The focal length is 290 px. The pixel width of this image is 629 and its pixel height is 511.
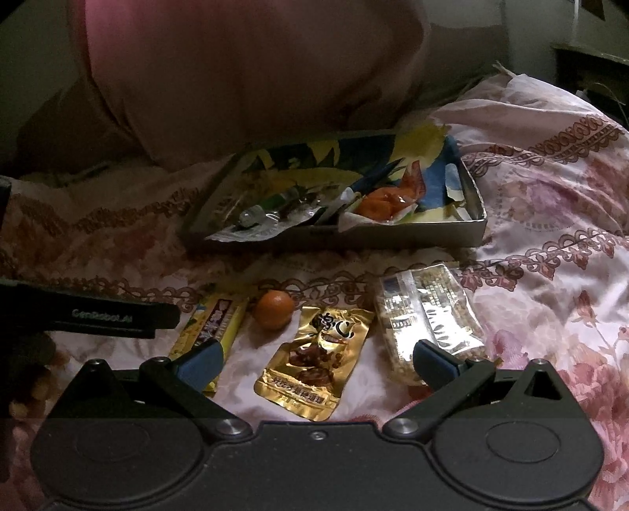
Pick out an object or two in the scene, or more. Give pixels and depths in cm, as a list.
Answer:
- gold pouch (315, 366): 21.2 cm
- large pink pillow (256, 67): 54.0 cm
- yellow bar (214, 326): 24.0 cm
- shallow printed box (433, 234): 26.9 cm
- small orange fruit (274, 309): 23.8 cm

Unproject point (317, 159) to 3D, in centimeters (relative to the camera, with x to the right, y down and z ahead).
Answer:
(-0.1, -18.5, 46.5)

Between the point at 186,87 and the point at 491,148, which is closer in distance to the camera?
the point at 491,148

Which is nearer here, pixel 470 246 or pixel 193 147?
pixel 470 246

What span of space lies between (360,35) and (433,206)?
44.4 cm

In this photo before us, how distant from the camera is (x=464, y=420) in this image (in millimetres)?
54

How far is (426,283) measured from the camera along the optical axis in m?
0.228

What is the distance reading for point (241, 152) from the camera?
48.9 cm

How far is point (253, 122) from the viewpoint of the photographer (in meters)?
0.654

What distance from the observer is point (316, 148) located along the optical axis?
0.473 m

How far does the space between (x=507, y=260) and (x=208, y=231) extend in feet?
1.070

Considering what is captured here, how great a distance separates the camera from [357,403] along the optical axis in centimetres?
18.7

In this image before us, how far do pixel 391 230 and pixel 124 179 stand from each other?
0.610m

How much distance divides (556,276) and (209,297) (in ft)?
1.138

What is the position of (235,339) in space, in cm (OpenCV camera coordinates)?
(-7.2, 5.9, 24.3)

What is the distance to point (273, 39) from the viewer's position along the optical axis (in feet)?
1.593

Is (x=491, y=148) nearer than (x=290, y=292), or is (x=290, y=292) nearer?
(x=290, y=292)

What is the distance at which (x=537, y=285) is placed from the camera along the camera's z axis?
0.226 metres
